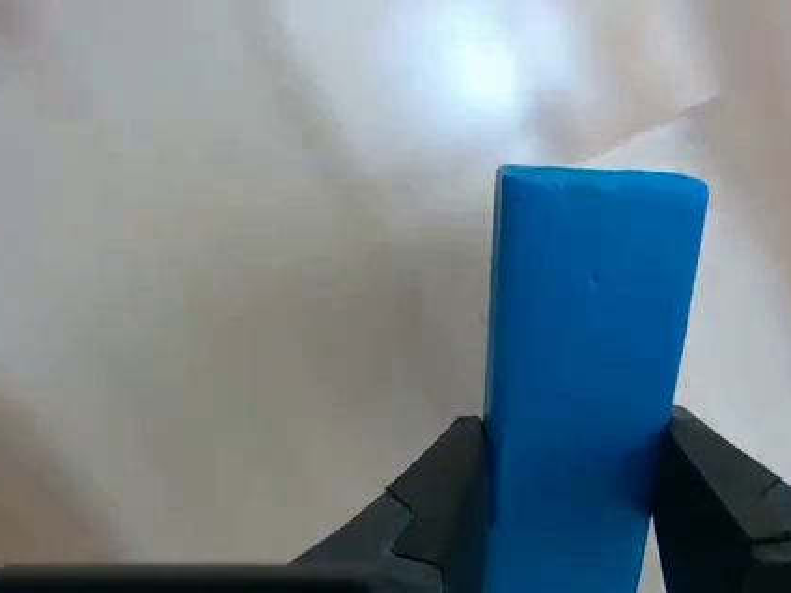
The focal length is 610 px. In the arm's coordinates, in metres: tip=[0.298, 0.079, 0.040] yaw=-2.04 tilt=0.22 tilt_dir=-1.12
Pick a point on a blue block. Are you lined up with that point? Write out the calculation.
Blue block: at (594, 399)
Spot straight below the gripper: (546, 441)
Error right in the image: about 0.003 m
Error up in the image: about 0.013 m
Image right, in the arm's axes = (cos(yaw), sin(yaw)) = (cos(-2.04), sin(-2.04)) = (-0.452, -0.892)
Image up, in the arm's axes = (-sin(yaw), cos(yaw)) = (0.892, -0.452)
Move = error right * image right + error up * image up = 0.003 * (-0.452, -0.892) + 0.013 * (0.892, -0.452) = (0.010, -0.009) m
New position = tip + move = (0.298, 0.079) + (0.010, -0.009) = (0.308, 0.070) m
Distance to move = sqrt(0.010^2 + (-0.009)^2) = 0.013 m
Lined up (within 0.02 m)? 0.013 < 0.02, so yes
